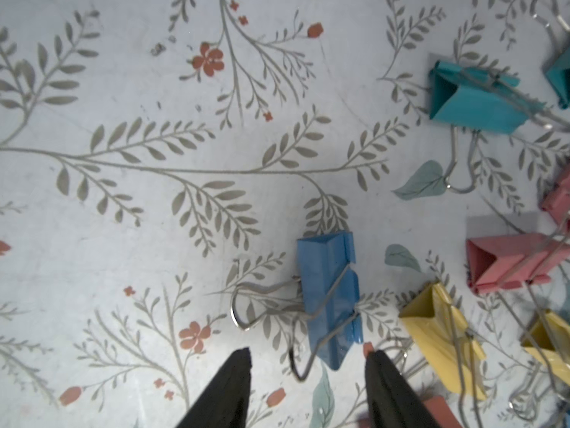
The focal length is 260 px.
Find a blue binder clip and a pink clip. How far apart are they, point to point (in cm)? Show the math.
Blue binder clip: at (477, 99), depth ≈ 12.1 cm
Pink clip: at (497, 254), depth ≈ 13.0 cm
Offset across the image ≈ 7.1 cm
Depth offset = 13.0 - 12.1 = 0.9 cm
Total distance = √(offset across the image² + depth offset²) = √(7.1² + 0.9²) = 7.2 cm
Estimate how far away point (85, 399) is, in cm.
10.6
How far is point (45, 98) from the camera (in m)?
0.099
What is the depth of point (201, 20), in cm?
10.9
